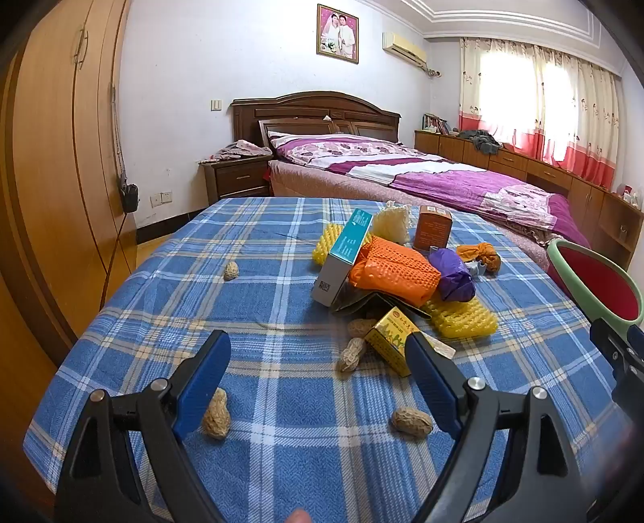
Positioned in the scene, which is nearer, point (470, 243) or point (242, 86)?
point (470, 243)

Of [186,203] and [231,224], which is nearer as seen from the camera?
[231,224]

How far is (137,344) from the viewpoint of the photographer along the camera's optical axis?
0.509 feet

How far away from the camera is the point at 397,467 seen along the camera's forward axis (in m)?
0.09

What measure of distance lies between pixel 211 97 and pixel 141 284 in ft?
6.30

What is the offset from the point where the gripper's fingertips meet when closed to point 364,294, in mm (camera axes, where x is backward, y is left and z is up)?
(-41, -32, 15)

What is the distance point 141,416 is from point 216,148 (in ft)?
6.73

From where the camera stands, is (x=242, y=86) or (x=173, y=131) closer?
(x=173, y=131)

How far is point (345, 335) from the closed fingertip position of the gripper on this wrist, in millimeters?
57

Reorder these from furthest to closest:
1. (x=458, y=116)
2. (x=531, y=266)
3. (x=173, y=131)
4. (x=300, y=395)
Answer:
(x=458, y=116)
(x=173, y=131)
(x=531, y=266)
(x=300, y=395)

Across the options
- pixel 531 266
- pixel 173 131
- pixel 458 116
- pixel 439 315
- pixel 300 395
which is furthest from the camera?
pixel 458 116

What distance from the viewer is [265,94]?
1697 millimetres

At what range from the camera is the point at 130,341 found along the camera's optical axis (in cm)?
15.7

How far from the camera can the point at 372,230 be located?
299 mm

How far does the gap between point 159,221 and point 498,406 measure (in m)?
2.10

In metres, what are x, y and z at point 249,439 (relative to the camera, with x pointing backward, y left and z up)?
(-0.108, 0.038, -0.096)

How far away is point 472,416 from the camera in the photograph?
0.05 m

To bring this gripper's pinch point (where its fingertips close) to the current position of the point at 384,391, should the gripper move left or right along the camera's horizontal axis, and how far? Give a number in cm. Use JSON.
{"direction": "right", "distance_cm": 4.1}

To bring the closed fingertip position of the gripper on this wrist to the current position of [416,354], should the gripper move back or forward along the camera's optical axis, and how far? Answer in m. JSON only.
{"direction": "back", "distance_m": 0.037}

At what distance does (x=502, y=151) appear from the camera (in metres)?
2.15

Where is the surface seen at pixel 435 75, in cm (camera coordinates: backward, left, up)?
(-260.8, -177.7, 291.4)

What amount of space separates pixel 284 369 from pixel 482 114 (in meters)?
3.83

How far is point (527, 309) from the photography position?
195mm

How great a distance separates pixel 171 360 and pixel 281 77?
7.640ft

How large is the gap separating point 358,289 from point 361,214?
83mm

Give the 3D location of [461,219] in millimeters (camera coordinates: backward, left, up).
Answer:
(-433, -286, 94)

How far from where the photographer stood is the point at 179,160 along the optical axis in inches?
60.82
